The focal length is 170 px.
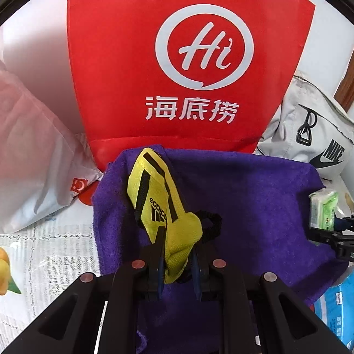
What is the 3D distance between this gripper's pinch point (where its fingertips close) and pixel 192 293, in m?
0.065

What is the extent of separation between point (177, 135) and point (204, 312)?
0.612 ft

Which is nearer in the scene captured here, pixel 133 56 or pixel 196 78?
pixel 133 56

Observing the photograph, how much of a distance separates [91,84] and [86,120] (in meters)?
0.042

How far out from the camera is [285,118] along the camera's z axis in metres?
0.225

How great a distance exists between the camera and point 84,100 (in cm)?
12.6

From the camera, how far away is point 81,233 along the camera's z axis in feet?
0.495

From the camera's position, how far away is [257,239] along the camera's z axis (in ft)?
0.573

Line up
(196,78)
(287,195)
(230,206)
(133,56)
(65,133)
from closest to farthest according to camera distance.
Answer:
1. (133,56)
2. (196,78)
3. (65,133)
4. (230,206)
5. (287,195)

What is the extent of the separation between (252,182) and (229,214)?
69 millimetres

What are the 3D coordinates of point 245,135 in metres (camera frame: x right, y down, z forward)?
(0.087, -0.054, 0.196)

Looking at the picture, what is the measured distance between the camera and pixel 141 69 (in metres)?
0.115

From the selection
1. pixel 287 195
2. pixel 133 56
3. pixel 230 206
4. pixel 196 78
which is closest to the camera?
pixel 133 56

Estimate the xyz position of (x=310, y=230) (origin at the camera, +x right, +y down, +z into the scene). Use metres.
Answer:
(0.193, 0.072, 0.174)

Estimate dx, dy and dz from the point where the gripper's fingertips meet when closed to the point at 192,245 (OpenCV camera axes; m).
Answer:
(0.008, -0.007, -0.041)

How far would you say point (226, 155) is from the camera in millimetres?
206

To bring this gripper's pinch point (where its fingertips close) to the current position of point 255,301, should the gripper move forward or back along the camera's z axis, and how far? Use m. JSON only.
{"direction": "back", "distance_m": 0.072}

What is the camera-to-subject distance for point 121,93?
130 mm

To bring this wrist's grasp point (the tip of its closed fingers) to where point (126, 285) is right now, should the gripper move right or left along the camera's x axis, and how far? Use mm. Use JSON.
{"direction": "left", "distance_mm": 21}

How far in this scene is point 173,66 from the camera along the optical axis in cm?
11.7

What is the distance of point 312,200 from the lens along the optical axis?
17.1 centimetres

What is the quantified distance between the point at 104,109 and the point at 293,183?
29.4 cm

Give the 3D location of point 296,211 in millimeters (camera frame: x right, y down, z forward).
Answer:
(186, 50, 209)

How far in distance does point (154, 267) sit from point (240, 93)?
167 millimetres

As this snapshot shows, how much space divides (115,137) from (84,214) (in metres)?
0.093

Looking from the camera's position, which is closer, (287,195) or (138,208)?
(138,208)

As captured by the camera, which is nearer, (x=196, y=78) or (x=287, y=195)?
(x=196, y=78)
